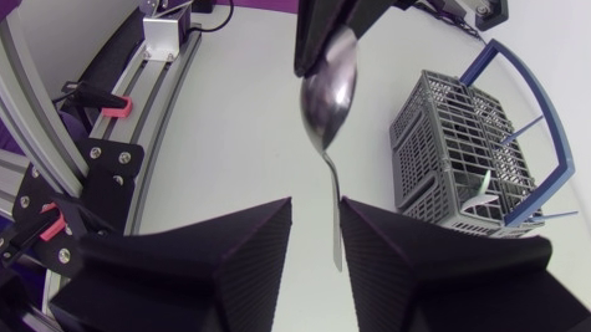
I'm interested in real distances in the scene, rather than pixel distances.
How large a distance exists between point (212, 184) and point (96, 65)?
68.60 inches

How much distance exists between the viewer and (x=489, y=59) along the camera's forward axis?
0.28 m

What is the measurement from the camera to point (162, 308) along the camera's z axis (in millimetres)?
40

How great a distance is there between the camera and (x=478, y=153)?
0.870 ft

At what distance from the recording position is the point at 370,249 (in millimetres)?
65

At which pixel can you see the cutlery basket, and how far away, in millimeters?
(462, 151), 260 millimeters

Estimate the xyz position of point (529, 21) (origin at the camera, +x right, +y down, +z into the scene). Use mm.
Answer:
(729, -429, 569)

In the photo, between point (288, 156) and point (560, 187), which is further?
point (288, 156)

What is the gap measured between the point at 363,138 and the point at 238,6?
428 millimetres

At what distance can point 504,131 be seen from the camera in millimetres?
301

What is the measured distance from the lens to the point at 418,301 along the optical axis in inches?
1.50

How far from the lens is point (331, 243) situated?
0.31 meters

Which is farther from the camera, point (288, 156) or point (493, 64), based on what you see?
point (493, 64)

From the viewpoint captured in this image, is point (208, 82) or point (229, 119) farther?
point (208, 82)

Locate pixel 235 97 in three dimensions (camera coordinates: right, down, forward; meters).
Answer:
(-0.089, -0.099, 0.404)

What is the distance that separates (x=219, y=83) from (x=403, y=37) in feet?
1.62

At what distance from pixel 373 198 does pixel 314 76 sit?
0.991 feet

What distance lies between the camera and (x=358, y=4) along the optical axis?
0.234 feet
